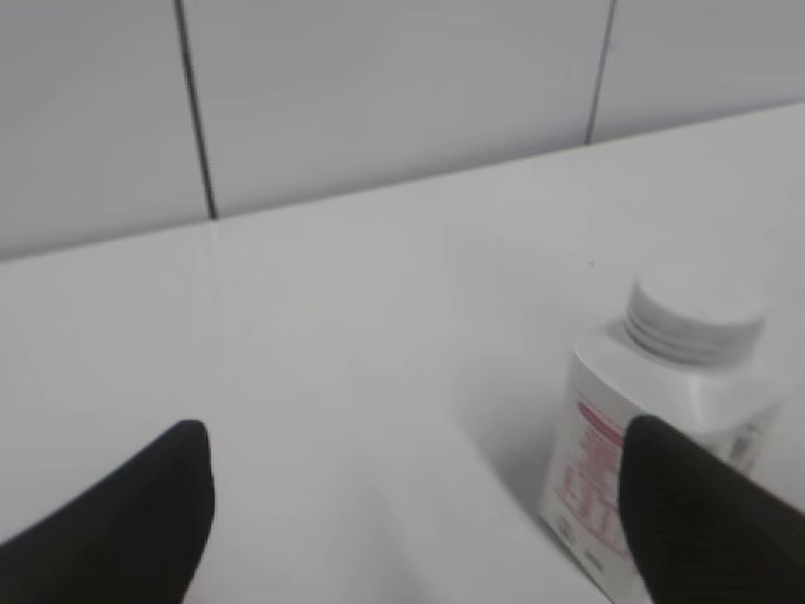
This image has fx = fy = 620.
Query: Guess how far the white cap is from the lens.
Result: 21.3 centimeters.
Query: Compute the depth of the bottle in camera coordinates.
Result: 21.8 centimeters.
